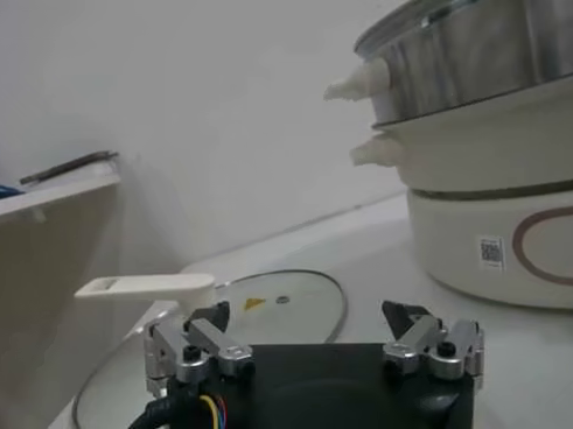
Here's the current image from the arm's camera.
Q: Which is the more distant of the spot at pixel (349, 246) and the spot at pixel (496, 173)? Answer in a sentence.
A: Depth comparison of the spot at pixel (349, 246) and the spot at pixel (496, 173): the farther is the spot at pixel (349, 246).
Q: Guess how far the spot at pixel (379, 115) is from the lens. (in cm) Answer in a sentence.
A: The spot at pixel (379, 115) lies at roughly 32.4 cm from the camera.
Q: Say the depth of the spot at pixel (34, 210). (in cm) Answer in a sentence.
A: The image puts the spot at pixel (34, 210) at a depth of 52.6 cm.
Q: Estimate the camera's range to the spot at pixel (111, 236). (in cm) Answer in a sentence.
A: The range from the camera to the spot at pixel (111, 236) is 74.5 cm.
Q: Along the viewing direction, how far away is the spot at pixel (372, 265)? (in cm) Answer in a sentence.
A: The distance between the lens and the spot at pixel (372, 265) is 45.0 cm.
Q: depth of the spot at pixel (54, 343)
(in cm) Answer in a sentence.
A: The spot at pixel (54, 343) has a depth from the camera of 80.5 cm.
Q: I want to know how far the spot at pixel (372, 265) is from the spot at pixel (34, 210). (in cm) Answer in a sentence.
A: The direct distance between the spot at pixel (372, 265) and the spot at pixel (34, 210) works out to 46.1 cm.
